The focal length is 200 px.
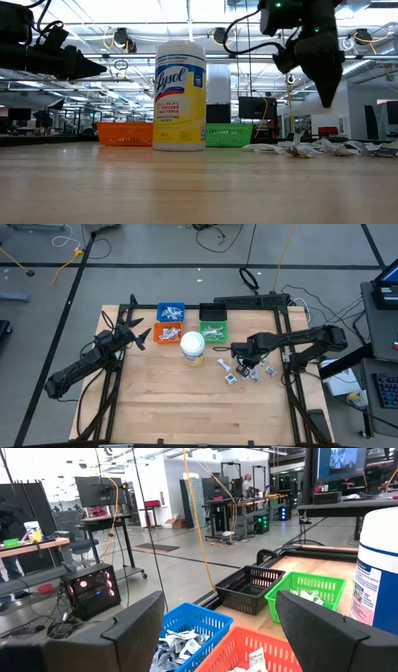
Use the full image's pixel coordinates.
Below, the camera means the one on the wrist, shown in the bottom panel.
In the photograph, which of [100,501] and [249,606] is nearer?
[249,606]

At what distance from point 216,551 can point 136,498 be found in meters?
2.86

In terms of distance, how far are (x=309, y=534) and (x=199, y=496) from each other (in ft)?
7.45

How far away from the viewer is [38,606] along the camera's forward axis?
7.043ft

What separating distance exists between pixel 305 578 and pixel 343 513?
0.59m

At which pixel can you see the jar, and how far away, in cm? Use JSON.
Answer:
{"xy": [377, 572], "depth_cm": 17.5}

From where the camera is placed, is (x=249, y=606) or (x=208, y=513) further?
(x=208, y=513)

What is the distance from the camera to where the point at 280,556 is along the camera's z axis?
710 millimetres

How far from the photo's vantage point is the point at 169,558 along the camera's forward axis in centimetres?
340.4

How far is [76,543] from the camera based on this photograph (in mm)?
2615

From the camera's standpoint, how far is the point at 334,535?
3232 millimetres

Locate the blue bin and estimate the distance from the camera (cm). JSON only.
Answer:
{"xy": [193, 630], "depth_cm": 35.0}

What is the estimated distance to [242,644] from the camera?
0.947ft

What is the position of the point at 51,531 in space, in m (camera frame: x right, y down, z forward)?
(-2.053, -0.426, 2.738)

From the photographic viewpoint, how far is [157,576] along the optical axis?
2686 mm

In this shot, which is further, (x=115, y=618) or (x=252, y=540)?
(x=252, y=540)

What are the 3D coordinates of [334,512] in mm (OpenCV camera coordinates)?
(575, -214, 859)

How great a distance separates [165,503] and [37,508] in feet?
9.63

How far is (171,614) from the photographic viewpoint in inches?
13.94
